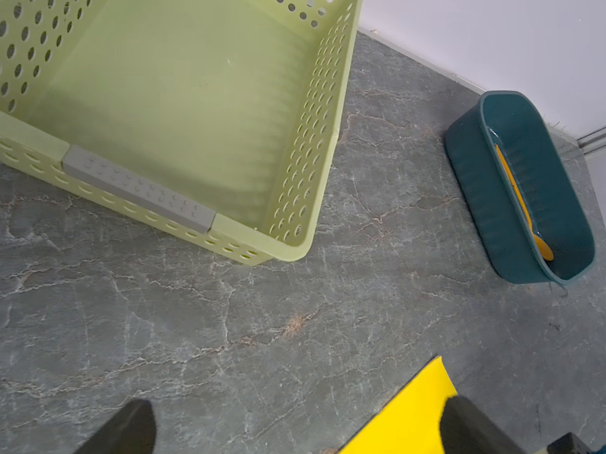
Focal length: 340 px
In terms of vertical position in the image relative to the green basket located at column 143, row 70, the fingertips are further down.
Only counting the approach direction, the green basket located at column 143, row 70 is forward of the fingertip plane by 254 mm.
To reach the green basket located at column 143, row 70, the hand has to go left.
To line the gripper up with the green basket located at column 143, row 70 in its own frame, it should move 122 mm to the left and 70 mm up.
